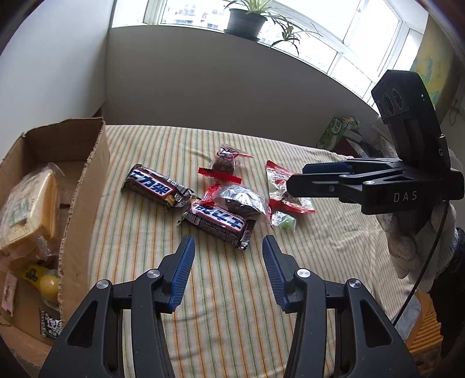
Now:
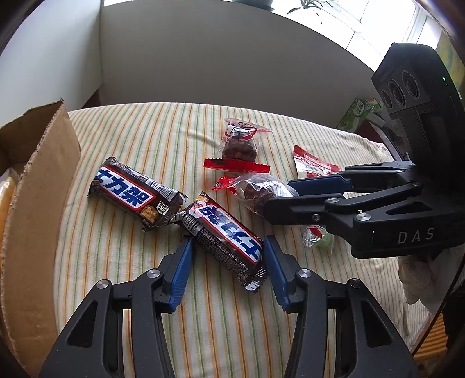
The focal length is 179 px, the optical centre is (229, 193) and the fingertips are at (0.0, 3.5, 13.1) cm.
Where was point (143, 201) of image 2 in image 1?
[166, 192]
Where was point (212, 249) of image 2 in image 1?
[210, 230]
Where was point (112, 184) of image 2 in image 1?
[144, 180]
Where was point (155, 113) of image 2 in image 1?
[165, 135]
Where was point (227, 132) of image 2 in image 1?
[218, 152]
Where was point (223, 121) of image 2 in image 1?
[215, 143]
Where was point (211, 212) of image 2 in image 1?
[204, 208]
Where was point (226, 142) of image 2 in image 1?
[216, 159]
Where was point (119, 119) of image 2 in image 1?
[138, 137]
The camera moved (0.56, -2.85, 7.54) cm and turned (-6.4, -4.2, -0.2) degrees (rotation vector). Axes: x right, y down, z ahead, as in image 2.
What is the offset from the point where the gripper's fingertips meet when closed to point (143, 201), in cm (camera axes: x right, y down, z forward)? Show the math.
In image 1: (166, 192)
Lens distortion: too large to triangulate
Estimated depth ≈ 11.5 cm
Right of the camera ≈ -6.0 cm
Down from the camera ≈ 0.6 cm
Offset = (right, down, depth) - fingertips = (-6.0, 0.6, 11.5) - (0.0, 3.5, 13.1) = (-6.0, -2.9, -1.6) cm
Between the fingers? no
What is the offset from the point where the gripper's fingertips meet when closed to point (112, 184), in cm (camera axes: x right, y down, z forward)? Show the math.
In image 1: (144, 180)
Lens distortion: too large to triangulate
Estimated depth ≈ 11.2 cm
Right of the camera ≈ -8.6 cm
Down from the camera ≈ -0.7 cm
Offset = (right, down, depth) - fingertips = (-8.6, -0.7, 11.2) - (0.0, 3.5, 13.1) = (-8.6, -4.2, -1.9) cm
Between the fingers? no
